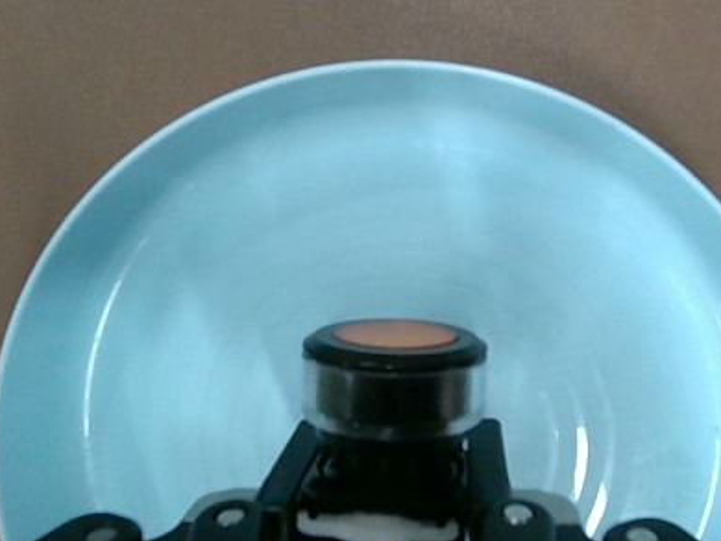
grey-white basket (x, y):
can't see any grey-white basket
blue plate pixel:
178,244
